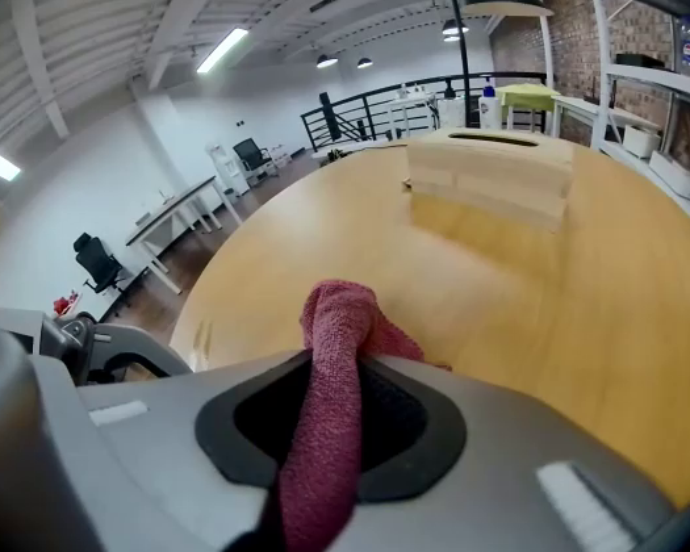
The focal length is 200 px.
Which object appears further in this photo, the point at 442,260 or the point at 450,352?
the point at 442,260

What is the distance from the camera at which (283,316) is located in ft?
0.74

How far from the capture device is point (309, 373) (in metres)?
0.09

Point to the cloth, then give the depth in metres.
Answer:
(329,438), 0.068 metres

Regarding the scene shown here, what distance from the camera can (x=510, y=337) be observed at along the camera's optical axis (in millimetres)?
133

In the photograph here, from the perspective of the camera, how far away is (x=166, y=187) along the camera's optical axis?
2431 millimetres

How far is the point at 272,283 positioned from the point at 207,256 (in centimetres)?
245.5

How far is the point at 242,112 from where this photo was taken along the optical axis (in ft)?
9.87

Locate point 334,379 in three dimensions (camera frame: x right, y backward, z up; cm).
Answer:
(-0.4, -8.4, -4.6)

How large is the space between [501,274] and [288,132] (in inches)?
210.84

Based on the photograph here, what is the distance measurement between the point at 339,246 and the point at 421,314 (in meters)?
0.15

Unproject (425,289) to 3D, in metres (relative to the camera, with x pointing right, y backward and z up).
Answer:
(0.079, -0.191, -0.015)

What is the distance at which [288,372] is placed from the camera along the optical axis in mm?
79

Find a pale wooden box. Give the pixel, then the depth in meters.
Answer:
(492, 175), 0.194 meters

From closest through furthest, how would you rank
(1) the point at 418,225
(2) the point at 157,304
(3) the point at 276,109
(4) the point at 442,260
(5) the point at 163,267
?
(4) the point at 442,260 → (1) the point at 418,225 → (2) the point at 157,304 → (5) the point at 163,267 → (3) the point at 276,109

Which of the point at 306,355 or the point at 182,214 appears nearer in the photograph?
the point at 306,355

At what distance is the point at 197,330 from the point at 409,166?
0.41 m

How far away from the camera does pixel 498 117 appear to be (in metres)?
0.31

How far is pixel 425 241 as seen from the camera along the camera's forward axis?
23.3 cm
